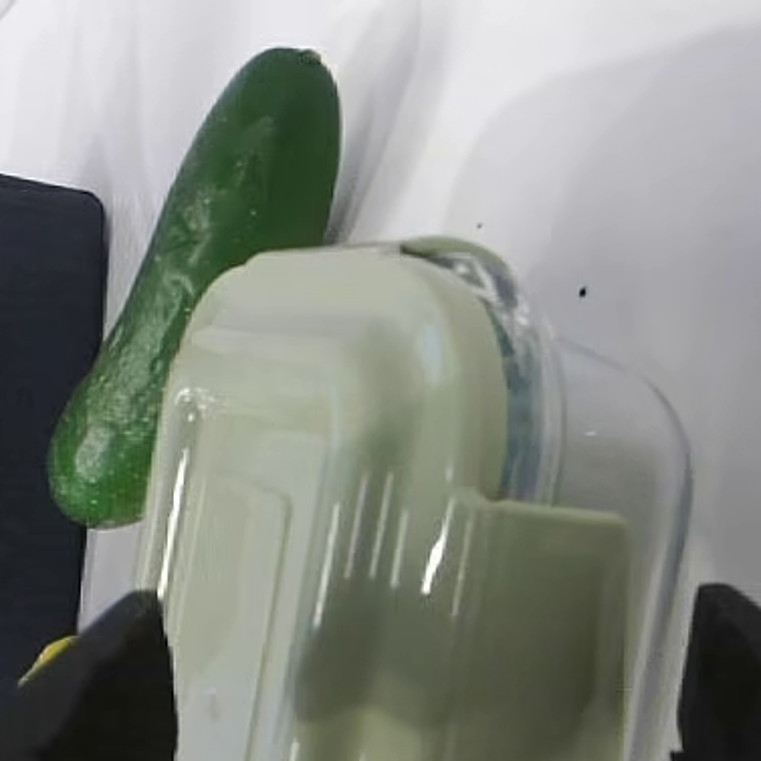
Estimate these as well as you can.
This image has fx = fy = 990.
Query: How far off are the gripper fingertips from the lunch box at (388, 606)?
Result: 0.007 m
